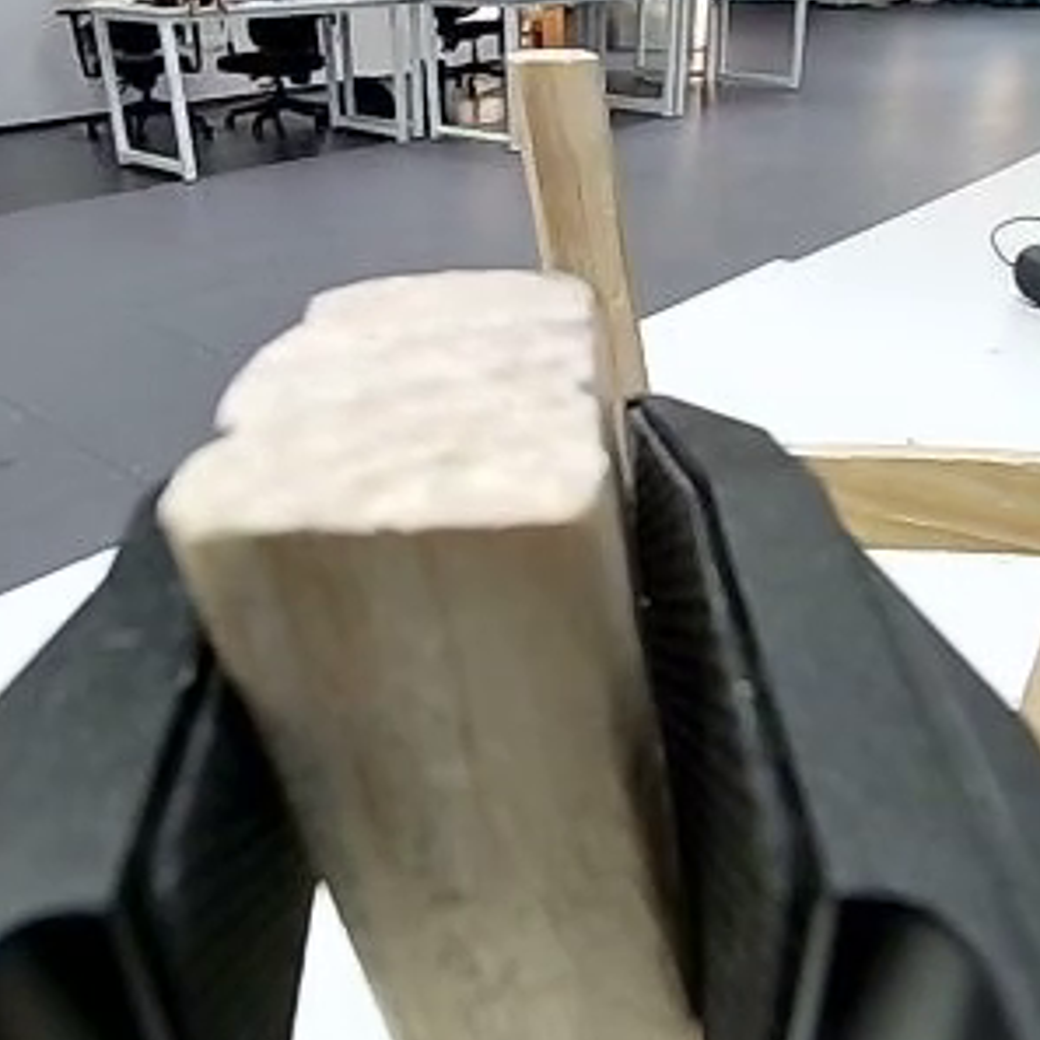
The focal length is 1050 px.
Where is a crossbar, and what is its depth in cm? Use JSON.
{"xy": [961, 498], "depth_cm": 21.4}
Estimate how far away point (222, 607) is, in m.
0.061
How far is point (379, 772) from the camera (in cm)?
6.6
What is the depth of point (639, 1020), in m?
0.076
